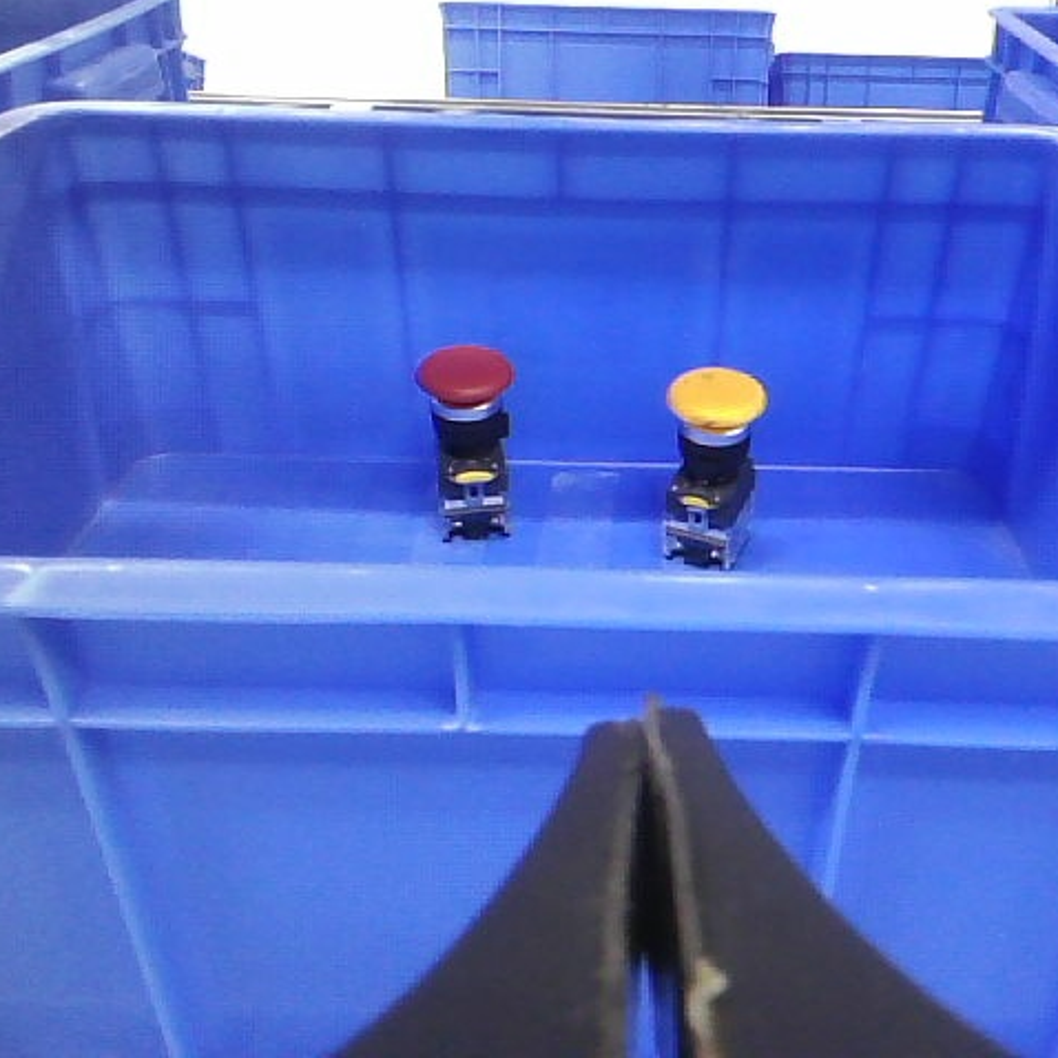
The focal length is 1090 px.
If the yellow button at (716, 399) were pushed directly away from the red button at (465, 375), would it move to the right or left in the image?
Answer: right
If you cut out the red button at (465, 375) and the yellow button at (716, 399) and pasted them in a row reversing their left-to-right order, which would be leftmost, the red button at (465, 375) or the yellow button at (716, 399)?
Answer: the yellow button
